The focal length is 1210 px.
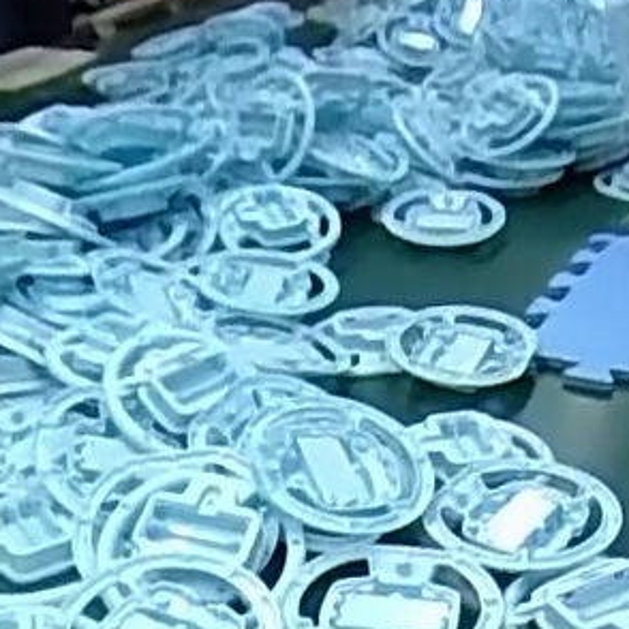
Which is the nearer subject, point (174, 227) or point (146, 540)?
point (146, 540)

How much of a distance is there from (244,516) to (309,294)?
12.81 inches

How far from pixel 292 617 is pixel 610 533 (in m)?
0.177

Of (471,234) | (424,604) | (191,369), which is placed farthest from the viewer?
(471,234)

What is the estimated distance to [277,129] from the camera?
3.636ft

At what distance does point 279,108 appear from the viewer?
112.3 cm

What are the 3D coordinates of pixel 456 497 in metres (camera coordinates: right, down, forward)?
(0.079, 0.102, 0.664)

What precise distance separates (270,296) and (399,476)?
27.3cm

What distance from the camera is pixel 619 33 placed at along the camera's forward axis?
1.638 metres

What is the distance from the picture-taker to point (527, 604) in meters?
0.585

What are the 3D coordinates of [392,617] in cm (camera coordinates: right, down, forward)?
(3.8, 14.8, 57.8)

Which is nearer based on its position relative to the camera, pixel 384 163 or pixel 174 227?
pixel 174 227

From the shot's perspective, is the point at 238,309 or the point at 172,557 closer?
the point at 172,557

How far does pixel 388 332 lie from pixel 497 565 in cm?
29.6

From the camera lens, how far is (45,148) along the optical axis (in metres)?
0.994

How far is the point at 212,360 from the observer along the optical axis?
0.748 meters

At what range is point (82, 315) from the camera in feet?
2.669

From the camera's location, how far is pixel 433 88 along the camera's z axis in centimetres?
155.0

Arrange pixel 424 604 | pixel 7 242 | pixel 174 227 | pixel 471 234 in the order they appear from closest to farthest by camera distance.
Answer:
1. pixel 424 604
2. pixel 7 242
3. pixel 174 227
4. pixel 471 234

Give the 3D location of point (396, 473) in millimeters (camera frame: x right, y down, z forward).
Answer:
(46, 88, 665)

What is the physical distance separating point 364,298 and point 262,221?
13.2cm

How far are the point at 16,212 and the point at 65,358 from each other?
176 millimetres

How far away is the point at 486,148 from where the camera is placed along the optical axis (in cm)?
120.0
